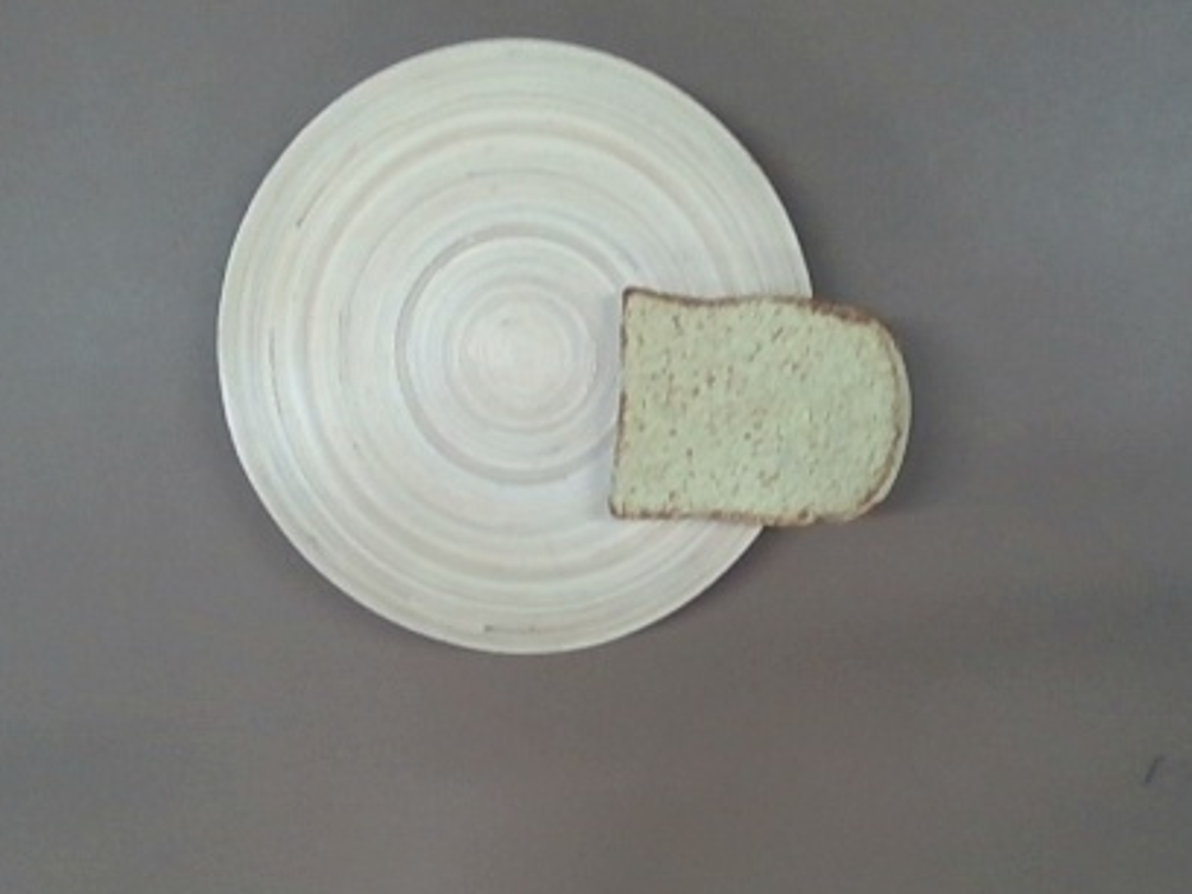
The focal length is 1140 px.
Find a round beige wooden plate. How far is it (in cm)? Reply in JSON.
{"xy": [445, 241], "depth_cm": 58.1}
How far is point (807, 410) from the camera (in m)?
0.54
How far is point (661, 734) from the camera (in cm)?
64.5
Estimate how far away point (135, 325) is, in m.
0.61
